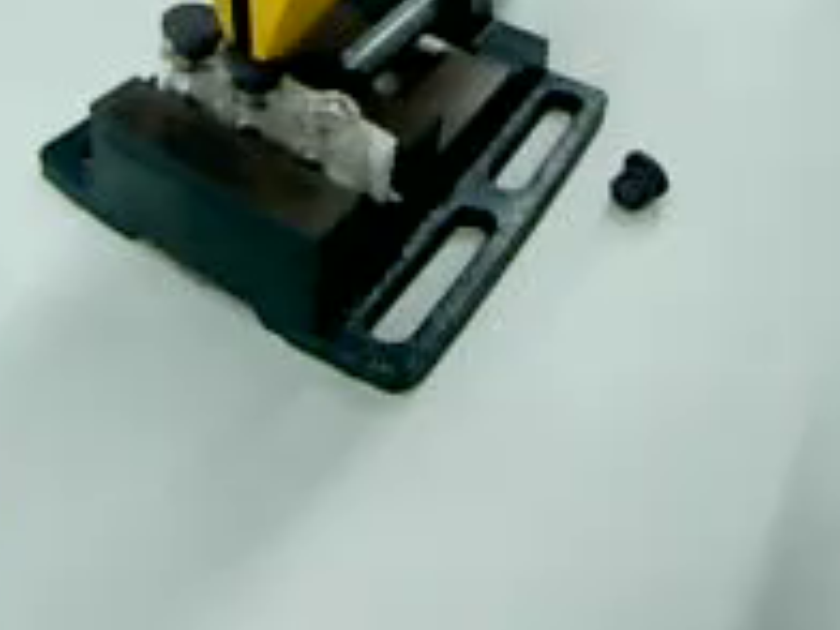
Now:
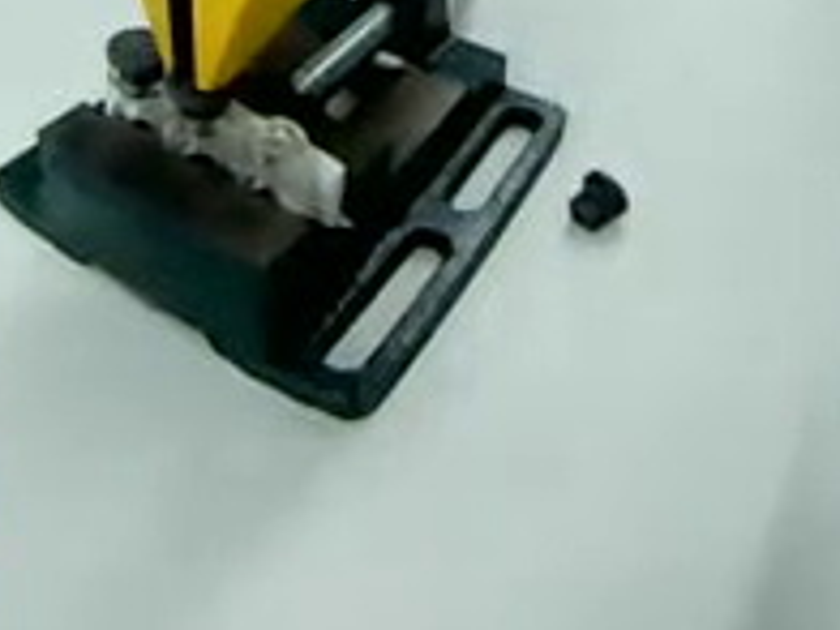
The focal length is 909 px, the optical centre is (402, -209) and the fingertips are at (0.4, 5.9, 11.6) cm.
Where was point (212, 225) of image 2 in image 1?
[263, 197]
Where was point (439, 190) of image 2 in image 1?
[483, 169]
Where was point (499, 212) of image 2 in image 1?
[541, 191]
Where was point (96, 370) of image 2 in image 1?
[139, 344]
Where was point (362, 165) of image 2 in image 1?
[410, 140]
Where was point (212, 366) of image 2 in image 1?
[258, 338]
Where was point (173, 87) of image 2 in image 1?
[228, 59]
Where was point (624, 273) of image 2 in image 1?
[660, 255]
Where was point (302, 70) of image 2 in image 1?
[351, 49]
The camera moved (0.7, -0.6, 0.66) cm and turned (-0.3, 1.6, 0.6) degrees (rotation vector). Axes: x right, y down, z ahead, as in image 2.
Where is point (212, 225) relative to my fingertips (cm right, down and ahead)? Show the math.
Match in image 1: (263, 197)
Lens distortion: too large to triangulate
Depth ≈ 19.9 cm
Right of the camera ≈ -4.6 cm
Down from the camera ≈ 10.5 cm
Offset = (right, down, depth) - fingertips = (-4.6, 10.5, 19.9) - (0.4, 5.9, 11.6) = (-5.0, 4.6, 8.3) cm
Between the fingers? no
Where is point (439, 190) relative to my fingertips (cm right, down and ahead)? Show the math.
Match in image 1: (483, 169)
Lens distortion: too large to triangulate
Depth ≈ 26.7 cm
Right of the camera ≈ 1.2 cm
Down from the camera ≈ 12.6 cm
Offset = (right, down, depth) - fingertips = (1.2, 12.6, 26.7) - (0.4, 5.9, 11.6) = (0.8, 6.7, 15.1) cm
Between the fingers? no
